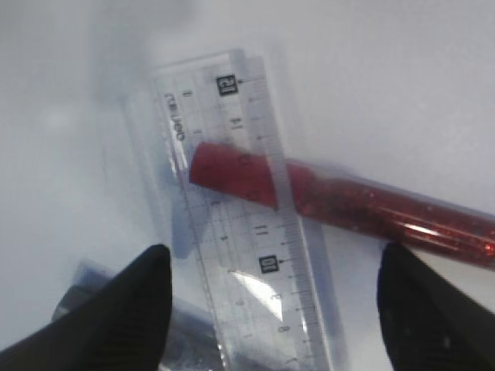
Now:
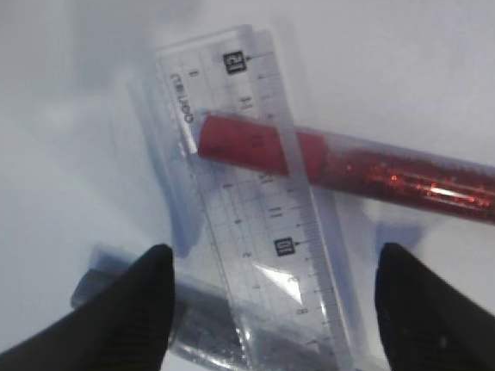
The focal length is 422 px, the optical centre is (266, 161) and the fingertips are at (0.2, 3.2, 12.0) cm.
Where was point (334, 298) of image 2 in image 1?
[316, 316]
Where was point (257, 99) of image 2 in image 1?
[247, 121]
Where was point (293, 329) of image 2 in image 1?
[274, 346]
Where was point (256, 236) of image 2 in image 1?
[241, 254]
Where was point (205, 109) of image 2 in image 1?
[196, 128]
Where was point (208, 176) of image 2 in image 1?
[197, 193]
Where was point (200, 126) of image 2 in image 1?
[192, 148]
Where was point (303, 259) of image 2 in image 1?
[287, 277]
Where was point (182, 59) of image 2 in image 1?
[176, 79]
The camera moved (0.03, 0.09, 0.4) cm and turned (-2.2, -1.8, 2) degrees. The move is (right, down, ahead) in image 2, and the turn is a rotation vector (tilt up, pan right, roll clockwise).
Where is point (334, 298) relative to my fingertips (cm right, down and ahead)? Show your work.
Match in image 1: (316, 316)
Lens distortion: small
Without the rotation = (316, 316) rotated by (2.2, 1.8, -2) degrees = (334, 296)
Shift in y = 296 − 298 = -2 px, too small to triangulate
Depth ≈ 12.4 cm
Right of the camera = (x − centre x) × depth / focal length = (334 − 266) × 12.4 / 422 = 2.0 cm
Down from the camera = (y − centre y) × depth / focal length = (298 − 161) × 12.4 / 422 = 4.0 cm
Offset = (right, down, depth) − fingertips = (2.0, 4.0, 12.4) − (0.2, 3.2, 12.0) = (1.8, 0.8, 0.4) cm
Between the fingers? yes
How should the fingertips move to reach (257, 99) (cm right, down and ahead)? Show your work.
Match in image 1: (247, 121)
Lens distortion: small
Without the rotation = (247, 121) rotated by (2.2, 1.8, -2) degrees = (259, 105)
Shift in y = 105 − 99 = 6 px, too small to triangulate
Depth ≈ 10.6 cm
Right of the camera = (x − centre x) × depth / focal length = (257 − 266) × 10.6 / 422 = -0.2 cm
Down from the camera = (y − centre y) × depth / focal length = (99 − 161) × 10.6 / 422 = -1.6 cm
Offset = (right, down, depth) − fingertips = (-0.2, -1.6, 10.6) − (0.2, 3.2, 12.0) = (-0.4, -4.8, -1.4) cm
Between the fingers? no
